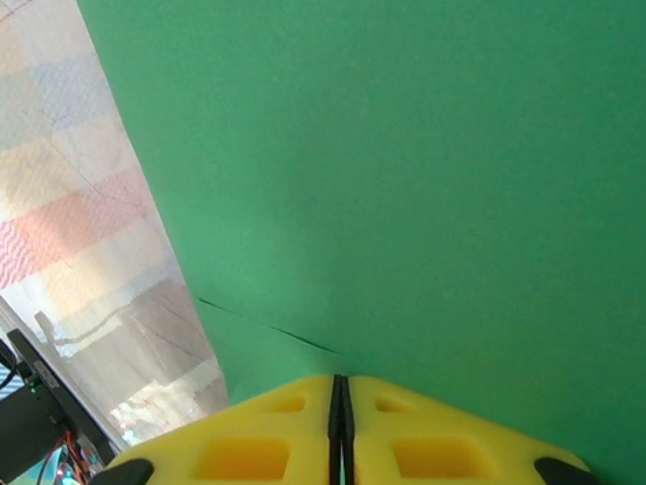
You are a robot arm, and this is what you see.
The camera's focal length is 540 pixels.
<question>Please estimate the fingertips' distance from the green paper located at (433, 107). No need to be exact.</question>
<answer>About 6 cm.</answer>
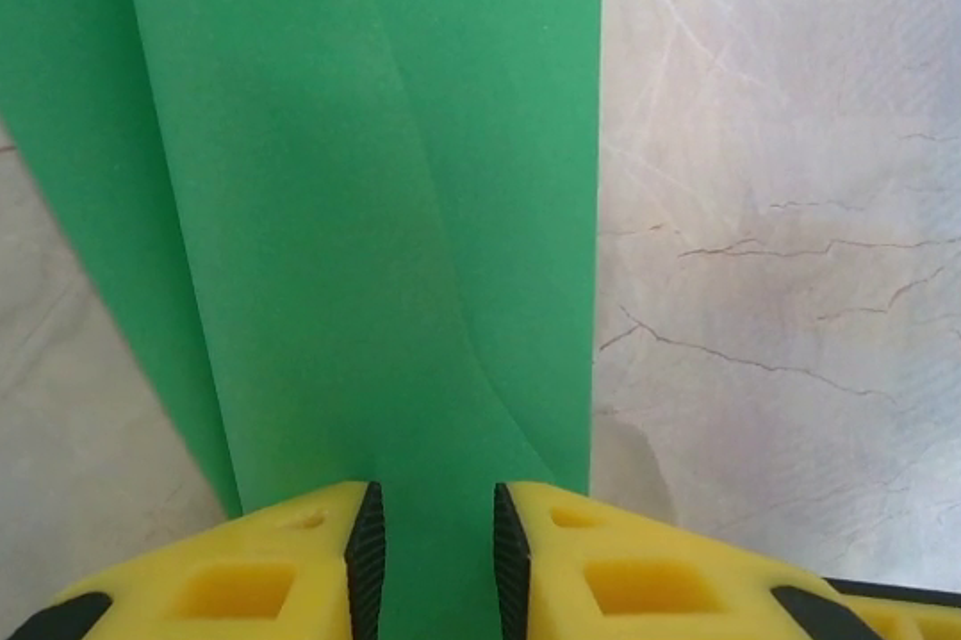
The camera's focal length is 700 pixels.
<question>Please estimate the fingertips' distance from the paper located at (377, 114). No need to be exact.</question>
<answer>About 5 cm.</answer>
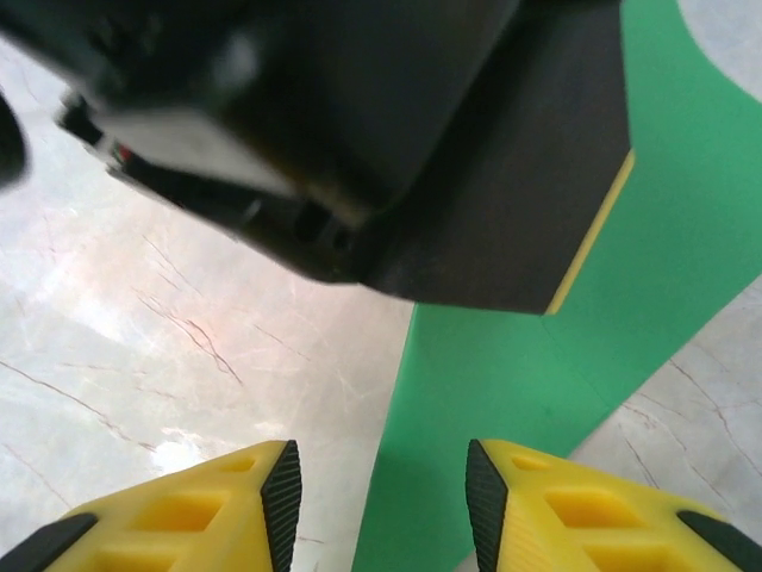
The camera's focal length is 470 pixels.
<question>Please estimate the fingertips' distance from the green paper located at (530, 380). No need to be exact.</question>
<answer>About 6 cm.</answer>
